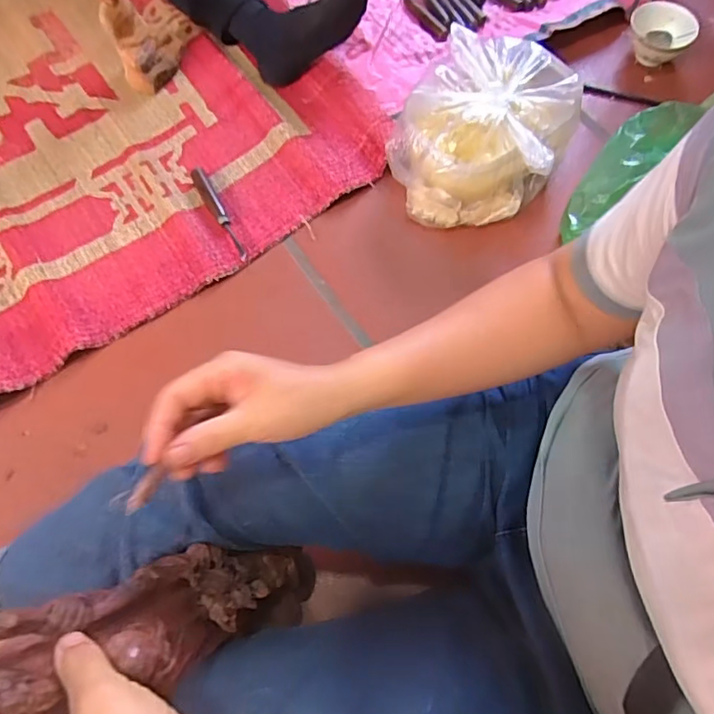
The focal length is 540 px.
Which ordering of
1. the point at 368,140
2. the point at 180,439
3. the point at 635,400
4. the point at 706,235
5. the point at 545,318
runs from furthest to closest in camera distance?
1. the point at 368,140
2. the point at 545,318
3. the point at 180,439
4. the point at 635,400
5. the point at 706,235

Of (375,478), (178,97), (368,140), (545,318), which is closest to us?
(545,318)

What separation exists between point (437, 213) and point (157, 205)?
0.41 m

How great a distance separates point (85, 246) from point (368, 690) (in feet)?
2.28

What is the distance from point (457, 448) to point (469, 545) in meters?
0.09

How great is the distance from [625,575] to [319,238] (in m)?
0.59

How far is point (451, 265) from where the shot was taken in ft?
2.53

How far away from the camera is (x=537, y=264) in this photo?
0.41 m

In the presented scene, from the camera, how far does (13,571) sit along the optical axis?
473mm

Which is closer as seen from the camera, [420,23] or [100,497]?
[100,497]

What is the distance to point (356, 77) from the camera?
88.3 cm

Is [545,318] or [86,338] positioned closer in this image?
[545,318]

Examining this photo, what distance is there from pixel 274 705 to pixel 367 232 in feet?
1.91

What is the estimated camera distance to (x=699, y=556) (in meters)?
0.24

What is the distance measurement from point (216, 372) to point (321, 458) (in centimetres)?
13.3

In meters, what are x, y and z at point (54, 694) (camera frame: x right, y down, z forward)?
(-0.156, 0.175, 0.295)

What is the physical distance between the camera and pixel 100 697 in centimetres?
28.3

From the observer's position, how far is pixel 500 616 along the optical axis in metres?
0.43

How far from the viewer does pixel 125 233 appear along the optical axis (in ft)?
2.67

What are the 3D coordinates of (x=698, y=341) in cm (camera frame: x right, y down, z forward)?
(16.9, -0.8, 25.5)

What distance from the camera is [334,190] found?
31.46 inches

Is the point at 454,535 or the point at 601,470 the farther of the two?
the point at 454,535

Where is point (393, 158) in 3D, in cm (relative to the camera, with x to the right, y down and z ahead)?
(5.3, -27.9, 74.9)
